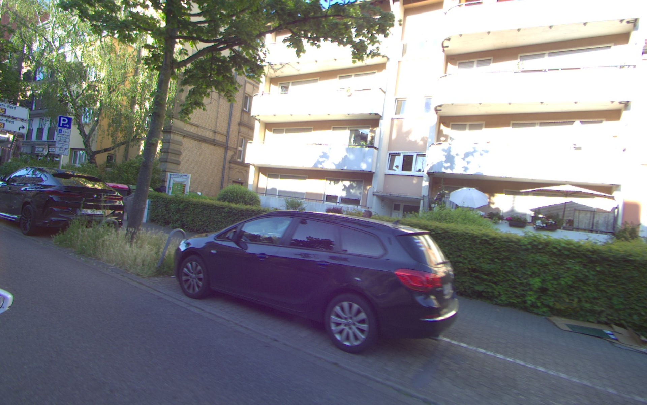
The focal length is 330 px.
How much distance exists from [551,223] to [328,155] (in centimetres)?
993

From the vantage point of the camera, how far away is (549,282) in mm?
6597

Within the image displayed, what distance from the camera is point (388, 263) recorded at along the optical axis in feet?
12.3

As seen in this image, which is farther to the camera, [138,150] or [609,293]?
[138,150]

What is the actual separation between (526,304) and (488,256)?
1196 mm

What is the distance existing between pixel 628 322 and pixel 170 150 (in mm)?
22306

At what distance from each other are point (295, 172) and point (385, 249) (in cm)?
1606

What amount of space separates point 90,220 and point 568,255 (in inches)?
381

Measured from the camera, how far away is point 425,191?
1506 cm

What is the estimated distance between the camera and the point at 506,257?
23.1 ft

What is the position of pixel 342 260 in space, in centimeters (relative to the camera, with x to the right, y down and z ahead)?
(21, 55, 393)

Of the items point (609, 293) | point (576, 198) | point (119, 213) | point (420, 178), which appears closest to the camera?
point (609, 293)

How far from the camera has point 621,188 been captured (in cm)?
1158

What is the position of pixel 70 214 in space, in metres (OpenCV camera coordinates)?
(-6.20, 0.06, 8.11)

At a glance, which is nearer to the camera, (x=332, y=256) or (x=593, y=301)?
(x=332, y=256)

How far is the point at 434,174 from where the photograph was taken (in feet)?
48.3

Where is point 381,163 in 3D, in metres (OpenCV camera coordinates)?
(2.76, -2.28, 16.34)

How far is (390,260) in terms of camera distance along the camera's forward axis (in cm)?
375

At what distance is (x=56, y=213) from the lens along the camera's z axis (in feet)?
25.7

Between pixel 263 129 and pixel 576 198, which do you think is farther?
pixel 263 129

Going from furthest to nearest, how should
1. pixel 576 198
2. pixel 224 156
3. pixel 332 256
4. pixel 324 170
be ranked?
pixel 224 156
pixel 324 170
pixel 576 198
pixel 332 256

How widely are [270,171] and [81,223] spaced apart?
13.3 m

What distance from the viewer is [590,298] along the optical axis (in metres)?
6.31
